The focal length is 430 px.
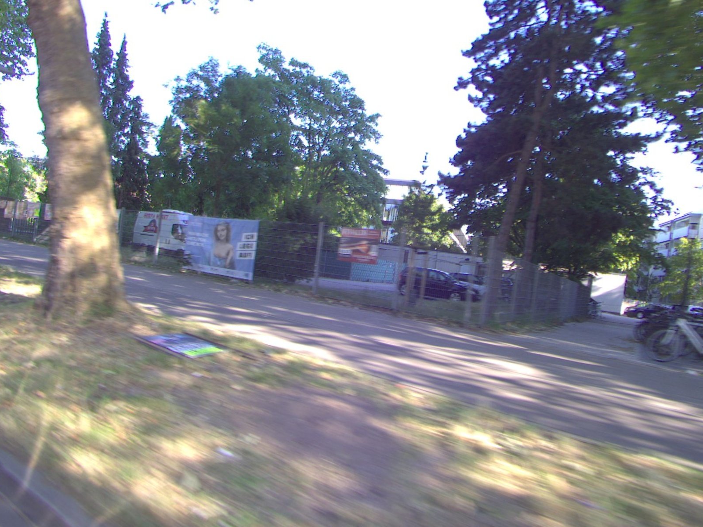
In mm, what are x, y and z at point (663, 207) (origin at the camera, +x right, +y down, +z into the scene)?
(18921, -3290, 25293)

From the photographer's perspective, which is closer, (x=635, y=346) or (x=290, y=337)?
(x=290, y=337)

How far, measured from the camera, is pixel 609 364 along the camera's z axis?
6942 millimetres

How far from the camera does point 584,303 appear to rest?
1009 inches

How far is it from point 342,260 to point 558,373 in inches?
252

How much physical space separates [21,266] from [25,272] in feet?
6.43

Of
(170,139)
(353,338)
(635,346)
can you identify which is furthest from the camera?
(170,139)

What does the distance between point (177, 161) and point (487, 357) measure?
1618 centimetres

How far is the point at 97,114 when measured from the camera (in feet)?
18.6

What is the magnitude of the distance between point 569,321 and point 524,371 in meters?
16.1

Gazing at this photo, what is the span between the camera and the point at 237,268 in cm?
1347

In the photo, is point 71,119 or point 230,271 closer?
point 71,119

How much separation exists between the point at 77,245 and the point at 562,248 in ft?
73.2

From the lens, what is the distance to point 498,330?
9.83m

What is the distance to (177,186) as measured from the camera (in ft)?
62.3

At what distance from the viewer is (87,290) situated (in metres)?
5.35

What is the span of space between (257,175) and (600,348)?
13.6m

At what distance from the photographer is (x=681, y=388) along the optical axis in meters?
5.75

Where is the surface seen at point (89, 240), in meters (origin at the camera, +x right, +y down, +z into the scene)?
(-3.15, -0.26, 5.45)

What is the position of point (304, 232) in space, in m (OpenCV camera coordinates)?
(-1.51, -0.98, 14.36)

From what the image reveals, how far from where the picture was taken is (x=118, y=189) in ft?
103

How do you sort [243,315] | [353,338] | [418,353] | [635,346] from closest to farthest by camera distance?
1. [418,353]
2. [353,338]
3. [243,315]
4. [635,346]
